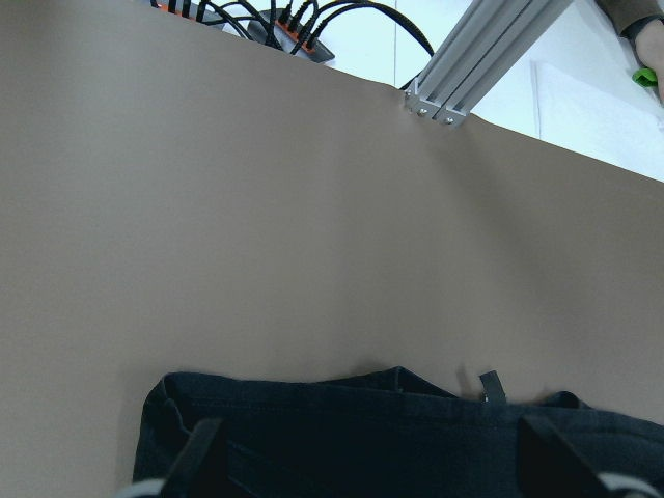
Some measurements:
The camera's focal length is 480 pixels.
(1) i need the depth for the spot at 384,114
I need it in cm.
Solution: 49.9
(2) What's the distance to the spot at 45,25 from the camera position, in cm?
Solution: 38.3
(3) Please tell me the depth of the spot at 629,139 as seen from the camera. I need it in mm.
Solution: 761
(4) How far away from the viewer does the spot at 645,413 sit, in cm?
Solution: 48.0
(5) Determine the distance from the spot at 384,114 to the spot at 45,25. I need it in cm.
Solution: 30.9
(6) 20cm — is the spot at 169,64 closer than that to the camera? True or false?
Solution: False.
